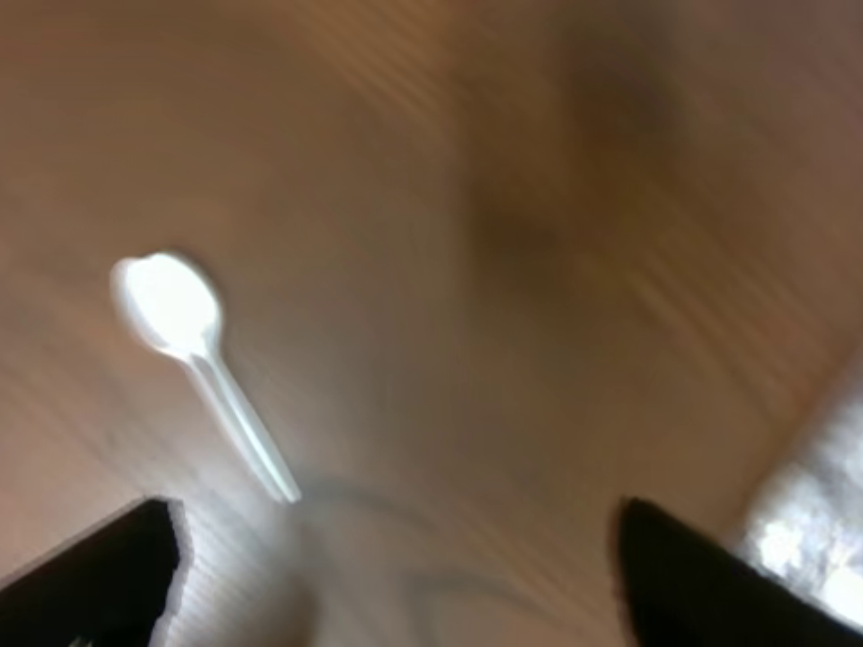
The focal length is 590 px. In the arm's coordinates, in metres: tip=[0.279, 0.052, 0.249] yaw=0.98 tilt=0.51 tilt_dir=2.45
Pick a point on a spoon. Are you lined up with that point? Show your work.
Spoon: at (164, 293)
Where the gripper would land: (365, 400)
Gap right in the picture ≈ -0.121 m
Gap up in the picture ≈ 0.063 m
Picture right, in the arm's axes = (cos(yaw), sin(yaw)) = (cos(0.98), sin(0.98)) = (0.557, 0.830)
Picture up, in the arm's axes = (-sin(yaw), cos(yaw)) = (-0.830, 0.557)
Move = gap right × picture right + gap up × picture up = -0.121 × (0.557, 0.830) + 0.063 × (-0.830, 0.557) = (-0.120, -0.065) m
New position = tip + move = (0.279, 0.052) + (-0.120, -0.065) = (0.159, -0.013) m
Distance to move = √((-0.120)² + (-0.065)²) = 0.136 m
Lined up (within 0.02 m)? 0.136 ≥ 0.02, so no
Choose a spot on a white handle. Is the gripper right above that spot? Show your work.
White handle: at (245, 428)
Where the gripper would land: (365, 400)
Gap right in the picture ≈ -0.073 m
Gap up in the picture ≈ -0.017 m
Picture right, in the arm's axes = (cos(yaw), sin(yaw)) = (cos(0.98), sin(0.98)) = (0.557, 0.830)
Picture up, in the arm's axes = (-sin(yaw), cos(yaw)) = (-0.830, 0.557)
Move = gap right × picture right + gap up × picture up = -0.073 × (0.557, 0.830) + (-0.017) × (-0.830, 0.557) = (-0.027, -0.070) m
New position = tip + move = (0.279, 0.052) + (-0.027, -0.070) = (0.252, -0.018) m
Distance to move = √((-0.027)² + (-0.070)²) = 0.075 m
Lined up (within 0.02 m)? 0.075 ≥ 0.02, so no
